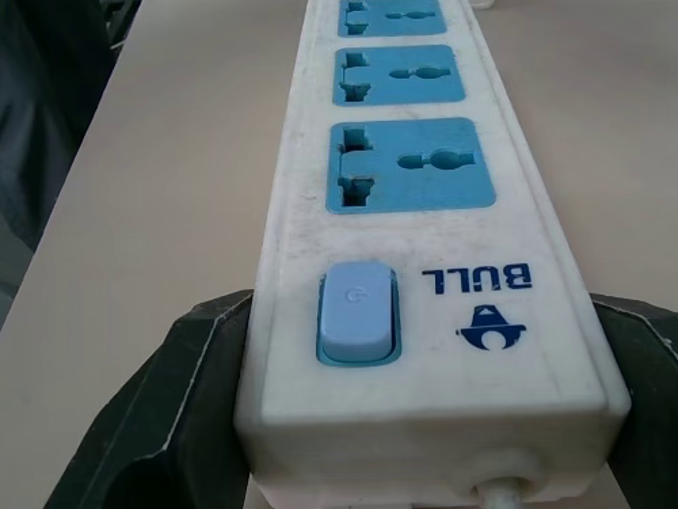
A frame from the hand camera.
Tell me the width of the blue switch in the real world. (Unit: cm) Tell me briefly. About 1 cm.
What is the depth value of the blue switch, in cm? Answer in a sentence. I'd say 8 cm.
